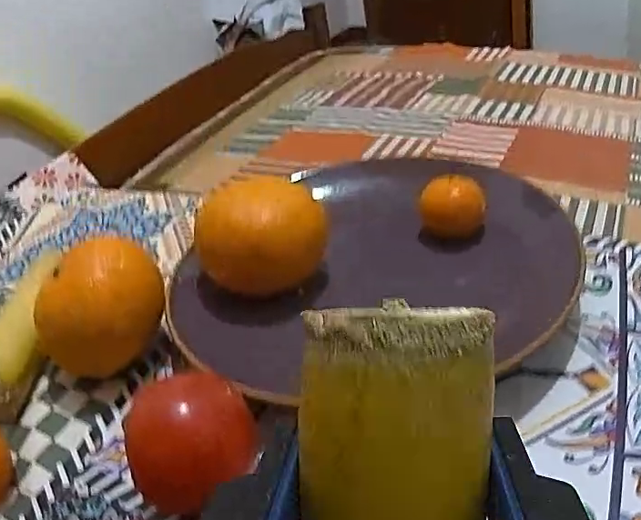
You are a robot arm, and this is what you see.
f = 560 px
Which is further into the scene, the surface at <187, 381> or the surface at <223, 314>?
The surface at <223, 314>

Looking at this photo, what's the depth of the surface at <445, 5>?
255.7 centimetres

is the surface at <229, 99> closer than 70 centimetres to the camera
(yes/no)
No

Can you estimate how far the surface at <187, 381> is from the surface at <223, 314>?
8.0 centimetres

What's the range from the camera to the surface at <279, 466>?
9.8 centimetres

